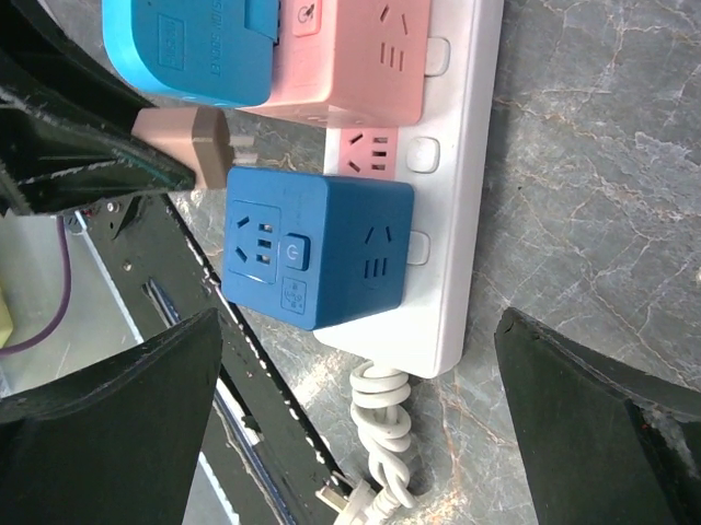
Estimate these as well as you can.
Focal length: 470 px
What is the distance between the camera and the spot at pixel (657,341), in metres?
About 0.187 metres from the camera.
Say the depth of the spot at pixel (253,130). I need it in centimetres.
Estimated at 31.9 centimetres.
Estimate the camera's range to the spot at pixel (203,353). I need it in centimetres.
Close to 13.1 centimetres.
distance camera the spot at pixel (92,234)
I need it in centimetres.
Looks like 46.5 centimetres.
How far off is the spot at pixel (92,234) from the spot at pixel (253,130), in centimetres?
About 24.3 centimetres, straight-line.
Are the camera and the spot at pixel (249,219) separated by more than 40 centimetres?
no
